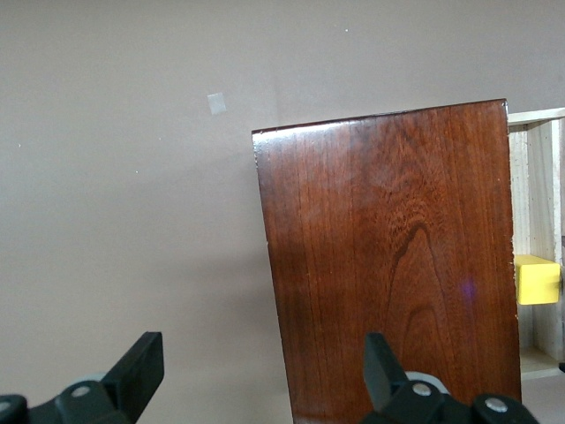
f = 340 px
[request] sideways and vertical correction to aim the gripper at the box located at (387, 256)? Reply in plain English.
[reply] 4.5 inches to the right and 0.2 inches up in the tool frame.
[request] Where is the block left-right relative to the gripper fingers, and how far? Tell me briefly.
[reply] Probably 12.1 inches to the right.
[request] How far in front of the end effector tip, along its axis, is the box? Tell me briefly.
[reply] 7.4 inches ahead.
